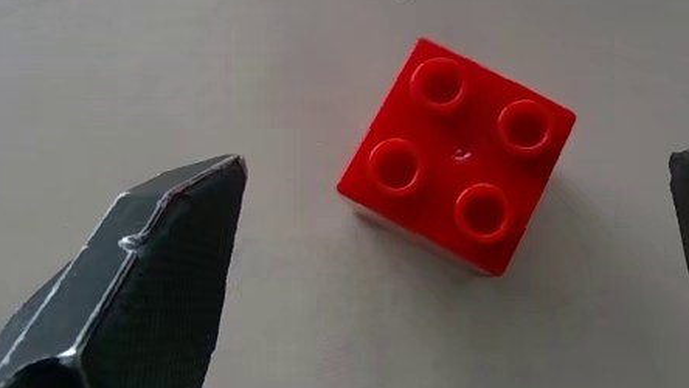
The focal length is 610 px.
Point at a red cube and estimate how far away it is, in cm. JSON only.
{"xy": [452, 165], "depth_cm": 10.5}
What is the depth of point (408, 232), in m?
0.105
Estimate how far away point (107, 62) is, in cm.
14.0
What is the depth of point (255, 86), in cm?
13.7
